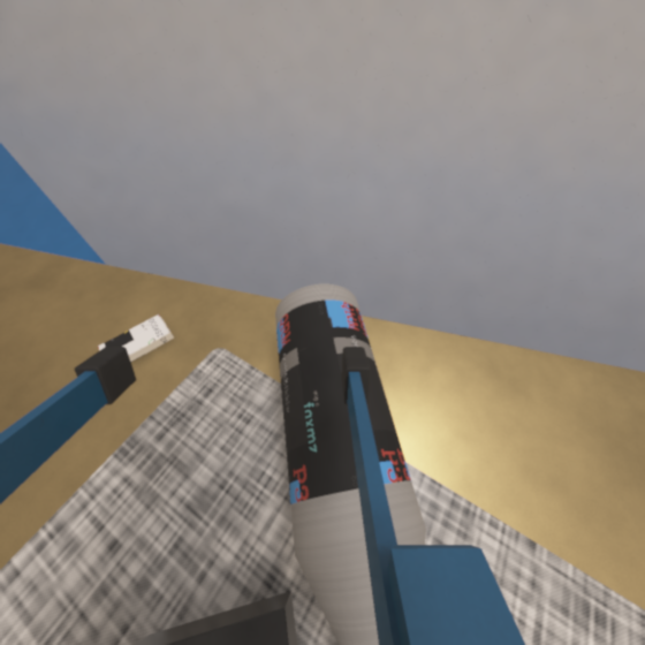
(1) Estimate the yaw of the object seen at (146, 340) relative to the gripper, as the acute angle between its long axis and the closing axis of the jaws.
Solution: Approx. 40 degrees
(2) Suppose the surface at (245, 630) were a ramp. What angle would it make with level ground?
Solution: Approx. 0 degrees
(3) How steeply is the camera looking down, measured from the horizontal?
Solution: Approx. 55 degrees
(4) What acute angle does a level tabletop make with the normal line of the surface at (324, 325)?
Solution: Approx. 90 degrees
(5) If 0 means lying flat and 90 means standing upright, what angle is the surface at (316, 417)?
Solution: Approx. 25 degrees
